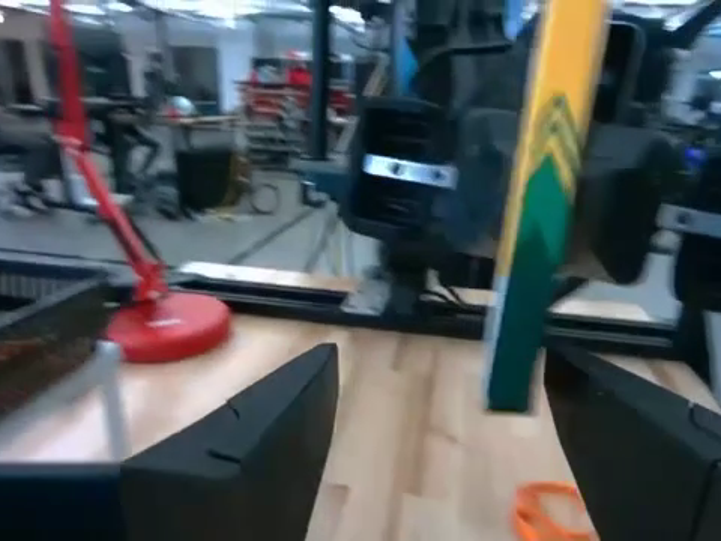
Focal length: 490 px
how far do the fingers have to go forward to get to the black basket seen at (27, 308)
A: 24.7 cm
B: 11.9 cm
B
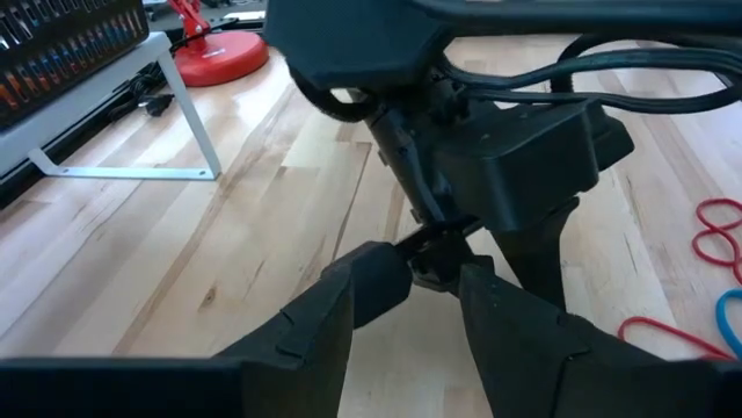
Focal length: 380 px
how far do the fingers have to go forward to get to the black basket seen at (65, 36)
A: 13.5 cm
B: 26.9 cm
C: 19.1 cm
A
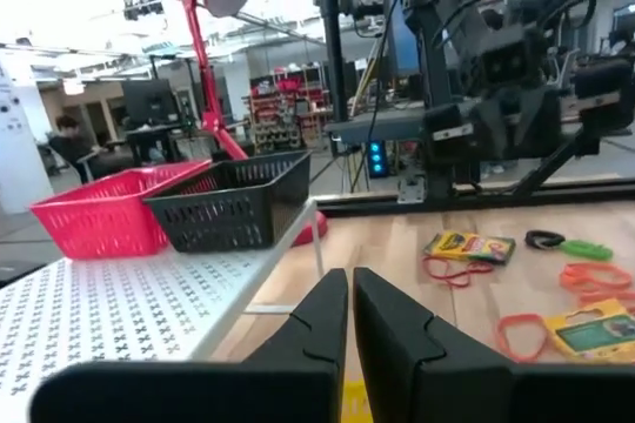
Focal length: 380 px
how far do the fingers have to go forward to get to the basket seen at (229, 210)
A: 29.0 cm
B: 17.4 cm
C: 10.4 cm
B
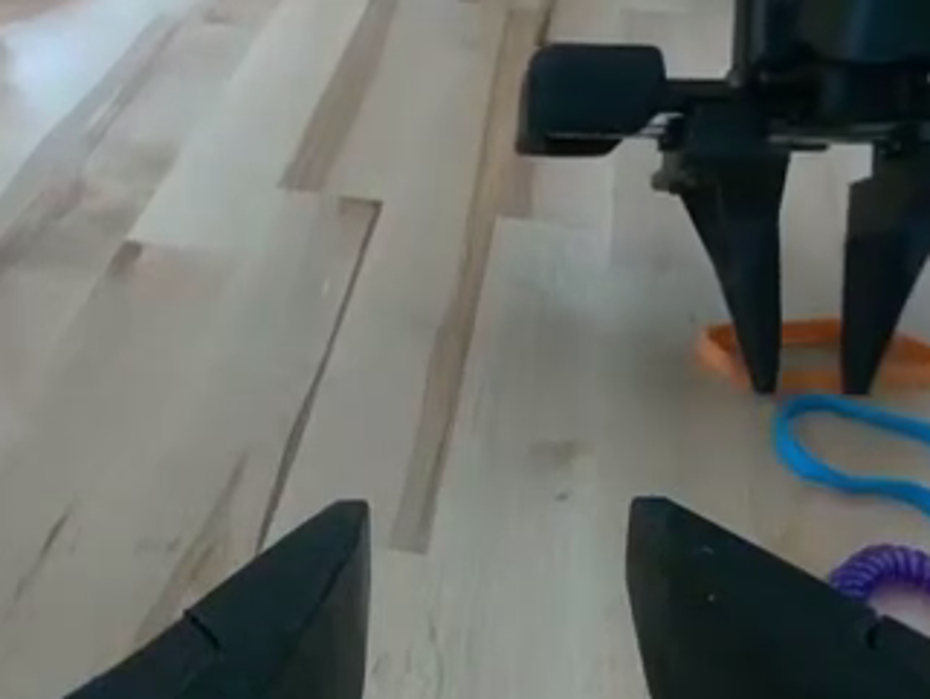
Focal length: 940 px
how far do the fingers have to go forward to get to the purple coil seen at (890, 564)
A: 18.4 cm
B: 12.1 cm
B
